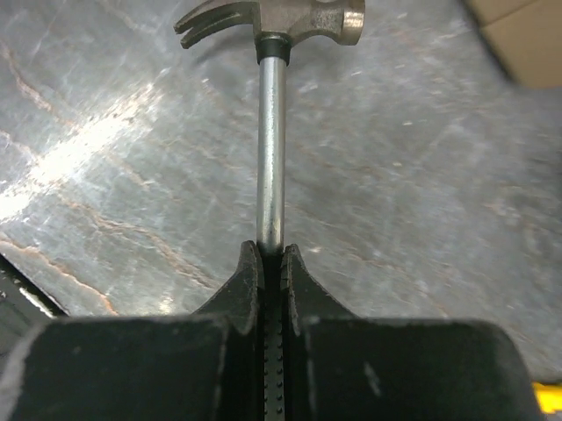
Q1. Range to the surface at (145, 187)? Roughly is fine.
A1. About 180 mm from the camera.

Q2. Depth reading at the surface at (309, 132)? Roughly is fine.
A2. About 198 mm from the camera.

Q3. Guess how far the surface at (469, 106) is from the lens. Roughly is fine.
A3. I'd estimate 220 mm.

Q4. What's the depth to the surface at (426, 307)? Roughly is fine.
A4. Around 231 mm.

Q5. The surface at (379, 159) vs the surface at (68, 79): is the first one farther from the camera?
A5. yes

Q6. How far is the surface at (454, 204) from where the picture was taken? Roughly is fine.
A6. Its depth is about 226 mm.

